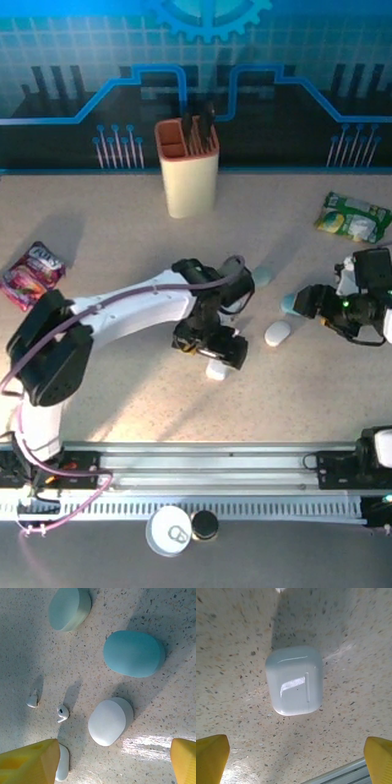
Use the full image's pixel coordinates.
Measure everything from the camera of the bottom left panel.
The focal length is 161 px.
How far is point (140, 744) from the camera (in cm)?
18.2
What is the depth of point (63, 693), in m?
0.24
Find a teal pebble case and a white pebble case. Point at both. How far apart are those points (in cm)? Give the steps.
Teal pebble case: at (134, 653), depth ~ 14.3 cm
White pebble case: at (109, 722), depth ~ 16.9 cm
Offset across the image ~ 7.0 cm
Depth offset = 16.9 - 14.3 = 2.6 cm
Total distance = sqrt(offset across the image**2 + depth offset**2) = sqrt(7.0**2 + 2.6**2) = 7.5 cm
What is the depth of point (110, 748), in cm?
20.7
